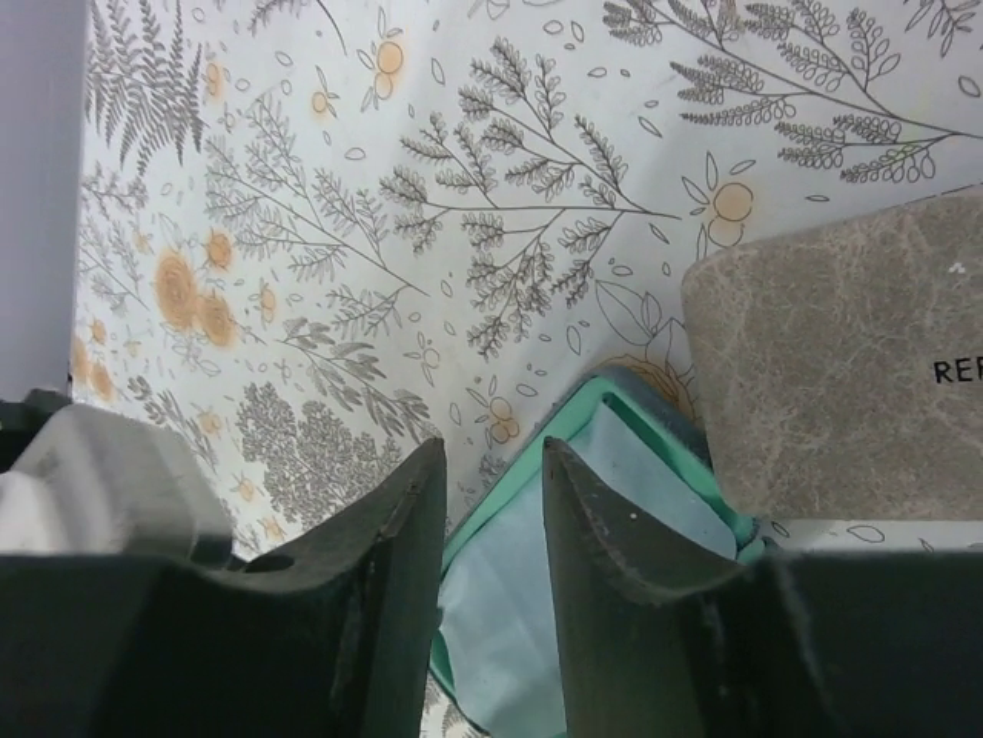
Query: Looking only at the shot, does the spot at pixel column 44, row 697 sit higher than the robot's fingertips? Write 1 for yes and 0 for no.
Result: 0
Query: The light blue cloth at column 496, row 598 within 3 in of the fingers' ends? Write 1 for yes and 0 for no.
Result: 0
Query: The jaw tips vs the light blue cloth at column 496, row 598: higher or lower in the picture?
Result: higher
